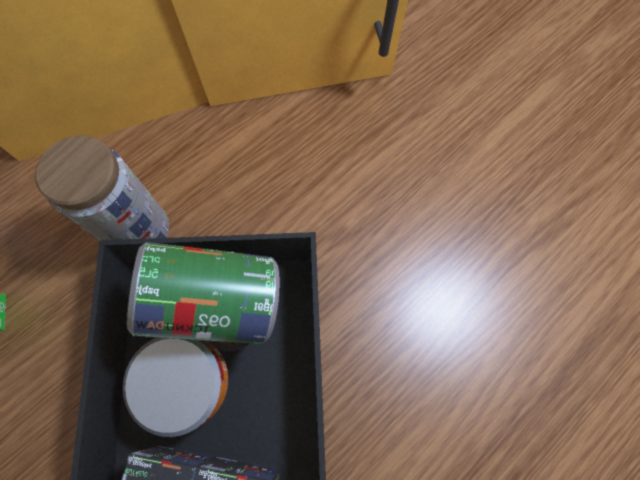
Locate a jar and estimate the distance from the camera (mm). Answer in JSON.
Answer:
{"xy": [98, 191], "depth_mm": 366}

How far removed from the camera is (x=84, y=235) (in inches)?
19.98

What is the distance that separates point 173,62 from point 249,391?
1.144ft

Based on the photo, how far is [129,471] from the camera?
1.190 ft

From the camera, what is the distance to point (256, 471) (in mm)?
394

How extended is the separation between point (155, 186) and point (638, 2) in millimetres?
673

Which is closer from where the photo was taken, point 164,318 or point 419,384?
point 164,318

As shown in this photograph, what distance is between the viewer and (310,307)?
0.479m

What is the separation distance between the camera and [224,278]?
0.355 meters

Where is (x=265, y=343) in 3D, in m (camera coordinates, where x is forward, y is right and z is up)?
(0.467, -0.055, -0.105)

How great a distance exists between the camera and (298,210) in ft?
1.699

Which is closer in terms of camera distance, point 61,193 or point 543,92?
point 61,193

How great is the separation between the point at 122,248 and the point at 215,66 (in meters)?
0.218

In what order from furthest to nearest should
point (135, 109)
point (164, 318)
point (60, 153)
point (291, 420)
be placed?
point (135, 109) > point (291, 420) > point (60, 153) > point (164, 318)

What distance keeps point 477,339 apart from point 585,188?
222mm

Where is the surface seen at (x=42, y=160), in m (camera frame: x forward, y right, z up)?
(0.374, -0.225, 0.064)

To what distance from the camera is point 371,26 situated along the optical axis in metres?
0.492

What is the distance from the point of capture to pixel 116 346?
44.2 cm
